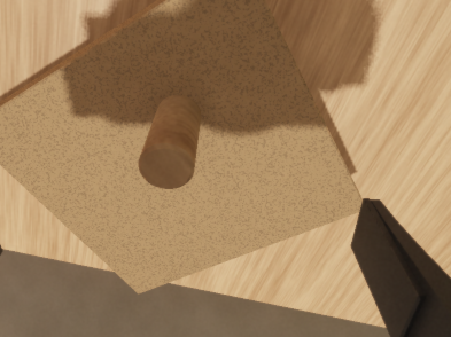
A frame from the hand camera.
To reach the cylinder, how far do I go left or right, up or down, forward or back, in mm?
3 millimetres to the left, 10 millimetres up and 25 millimetres forward
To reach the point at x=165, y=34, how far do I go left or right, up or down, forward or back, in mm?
7 millimetres to the left, 34 millimetres up and 64 millimetres forward
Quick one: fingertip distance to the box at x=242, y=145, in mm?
69 millimetres
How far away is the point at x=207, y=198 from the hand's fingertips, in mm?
78 millimetres
